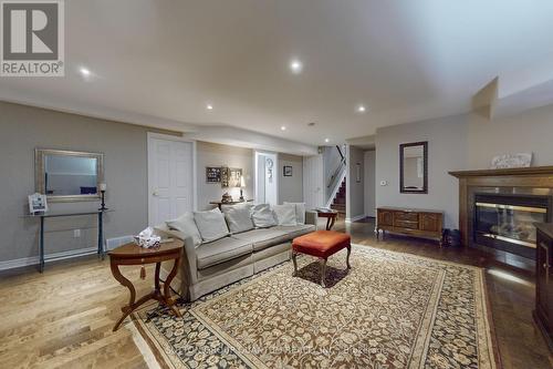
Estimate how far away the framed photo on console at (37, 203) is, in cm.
347.2
